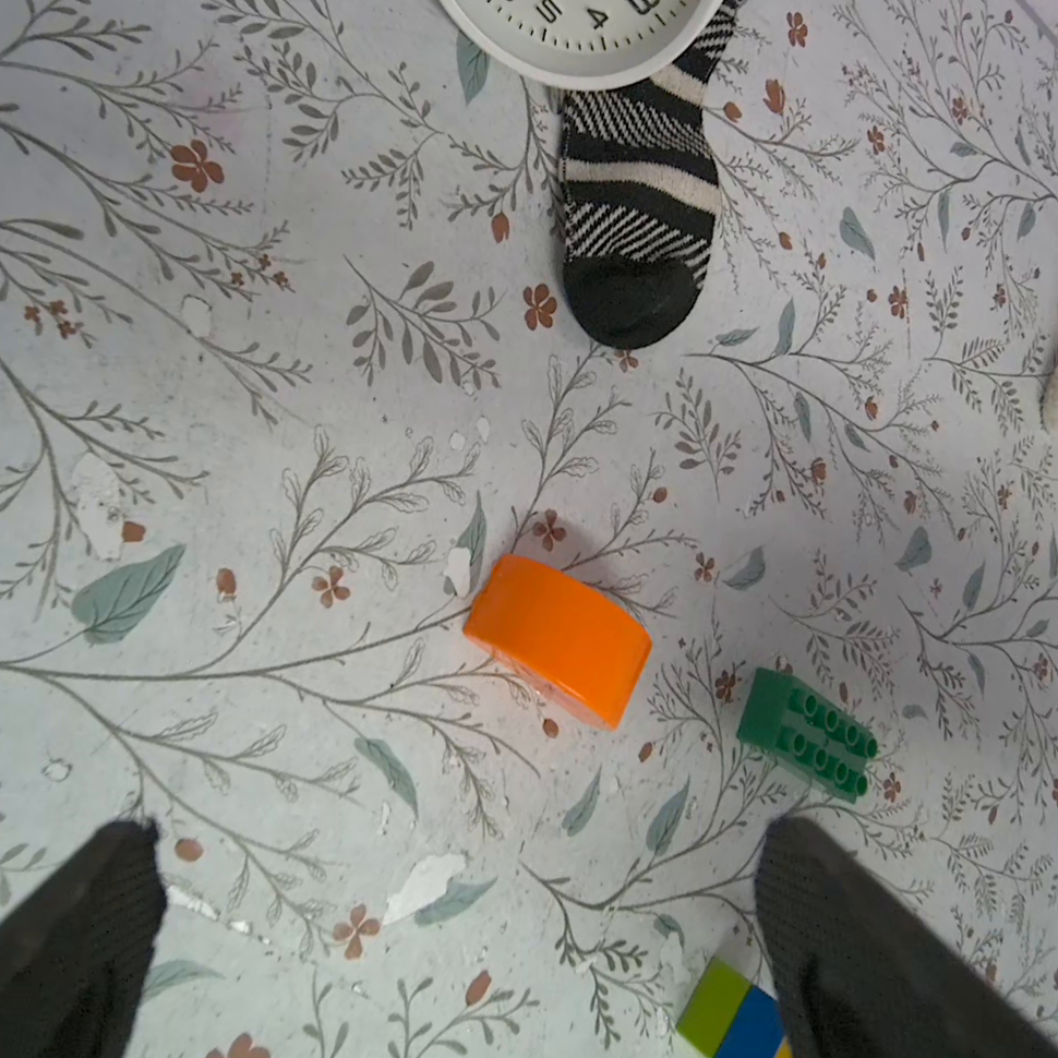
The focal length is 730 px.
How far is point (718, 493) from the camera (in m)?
0.317
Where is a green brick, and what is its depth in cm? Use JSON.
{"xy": [713, 1007], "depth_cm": 29.0}
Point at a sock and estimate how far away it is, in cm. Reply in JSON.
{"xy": [633, 153], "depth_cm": 29.2}
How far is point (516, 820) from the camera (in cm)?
26.4
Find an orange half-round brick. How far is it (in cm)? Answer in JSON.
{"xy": [545, 621], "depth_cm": 23.9}
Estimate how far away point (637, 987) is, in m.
0.286
